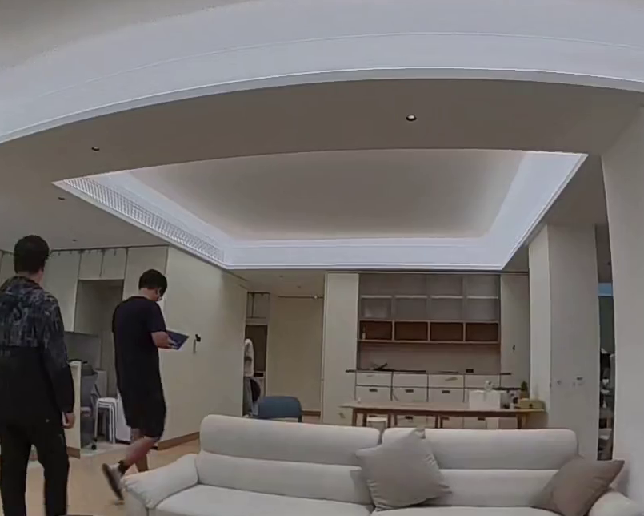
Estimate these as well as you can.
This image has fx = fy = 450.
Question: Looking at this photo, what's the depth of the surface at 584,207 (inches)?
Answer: 124.0

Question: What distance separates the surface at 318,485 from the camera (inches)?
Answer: 93.2

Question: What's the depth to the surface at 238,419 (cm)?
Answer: 274.6

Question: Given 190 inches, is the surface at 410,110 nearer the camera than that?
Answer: Yes.

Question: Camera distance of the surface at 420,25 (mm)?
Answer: 1848

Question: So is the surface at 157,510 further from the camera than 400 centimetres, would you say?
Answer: No.

